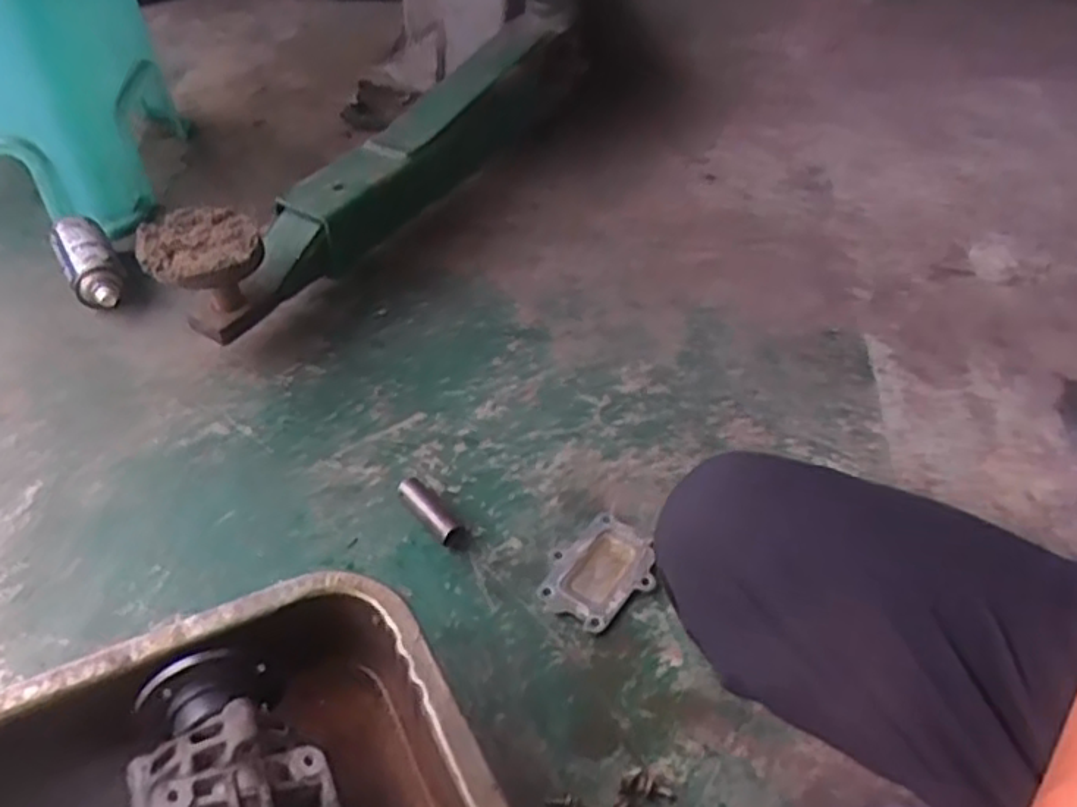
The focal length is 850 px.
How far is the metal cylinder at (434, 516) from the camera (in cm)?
84.6
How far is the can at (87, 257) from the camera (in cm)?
105.2
